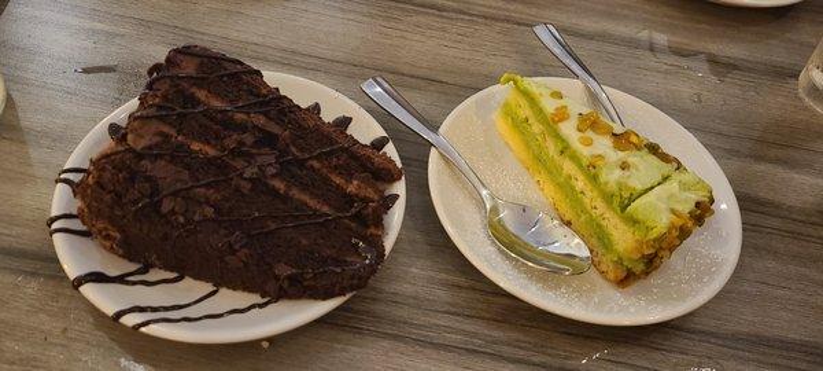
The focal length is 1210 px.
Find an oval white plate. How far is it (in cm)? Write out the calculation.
Location: (194, 289)
Edge pixels: (84, 294), (399, 162)
Span in pixels = sqrt((399 - 84)^2 + (294 - 162)^2) = 342 px
Actual span: about 16.9 cm
Distance = focal length * actual span / span in pixels = 1210 * 16.9 / 342 = 59.8 cm
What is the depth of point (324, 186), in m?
0.641
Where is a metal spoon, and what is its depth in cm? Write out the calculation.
Location: (501, 215)
Edge pixels: (366, 80), (580, 272)
Span in pixels = sqrt((580 - 366)^2 + (272 - 80)^2) = 288 px
Actual span: about 15.8 cm
Distance = focal length * actual span / span in pixels = 1210 * 15.8 / 288 = 66.4 cm
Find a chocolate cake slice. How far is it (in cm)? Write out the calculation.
Location: (239, 186)
Edge pixels: (110, 144), (382, 230)
Span in pixels = sqrt((382 - 110)^2 + (230 - 144)^2) = 285 px
Actual span: about 14.5 cm
Distance = focal length * actual span / span in pixels = 1210 * 14.5 / 285 = 61.6 cm
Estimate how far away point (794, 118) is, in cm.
81.3
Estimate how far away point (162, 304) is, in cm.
59.1
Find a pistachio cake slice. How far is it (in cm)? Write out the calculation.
Location: (602, 179)
Edge pixels: (501, 83), (679, 245)
Span in pixels = sqrt((679 - 501)^2 + (245 - 83)^2) = 241 px
Actual span: about 13.5 cm
Distance = focal length * actual span / span in pixels = 1210 * 13.5 / 241 = 67.8 cm
